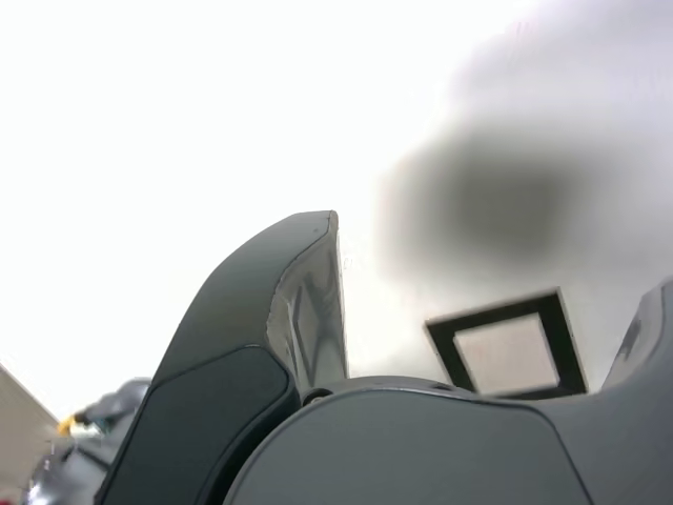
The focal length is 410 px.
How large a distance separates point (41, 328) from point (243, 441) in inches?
17.97

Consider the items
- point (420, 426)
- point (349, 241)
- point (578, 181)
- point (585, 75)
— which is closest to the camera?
point (420, 426)

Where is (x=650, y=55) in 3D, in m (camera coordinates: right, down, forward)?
(0.160, -0.100, 0.206)

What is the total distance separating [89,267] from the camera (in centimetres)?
35.8

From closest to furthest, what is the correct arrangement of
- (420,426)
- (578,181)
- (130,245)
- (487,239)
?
(420,426)
(578,181)
(487,239)
(130,245)

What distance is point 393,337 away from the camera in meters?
0.33

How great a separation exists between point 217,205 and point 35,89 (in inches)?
5.79

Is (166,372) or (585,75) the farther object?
(585,75)

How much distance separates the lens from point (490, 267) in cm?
28.2

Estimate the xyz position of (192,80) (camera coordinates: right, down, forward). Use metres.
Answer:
(-0.089, -0.109, 0.258)

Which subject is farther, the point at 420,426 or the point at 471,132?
the point at 471,132

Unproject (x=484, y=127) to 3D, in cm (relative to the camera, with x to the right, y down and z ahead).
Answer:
(8.8, -7.3, 23.8)

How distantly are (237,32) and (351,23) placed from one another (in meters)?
0.07

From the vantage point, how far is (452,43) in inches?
8.67

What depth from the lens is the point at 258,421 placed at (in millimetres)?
63

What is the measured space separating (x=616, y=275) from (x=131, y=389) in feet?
1.42

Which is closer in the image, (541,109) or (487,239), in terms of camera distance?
(541,109)

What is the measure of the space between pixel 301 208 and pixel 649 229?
21.9 cm

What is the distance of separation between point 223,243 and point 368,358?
5.96 inches

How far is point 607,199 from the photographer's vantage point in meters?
0.24

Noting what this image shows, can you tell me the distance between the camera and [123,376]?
1.397ft

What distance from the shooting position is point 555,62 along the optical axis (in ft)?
0.70

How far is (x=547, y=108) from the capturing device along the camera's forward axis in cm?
22.7
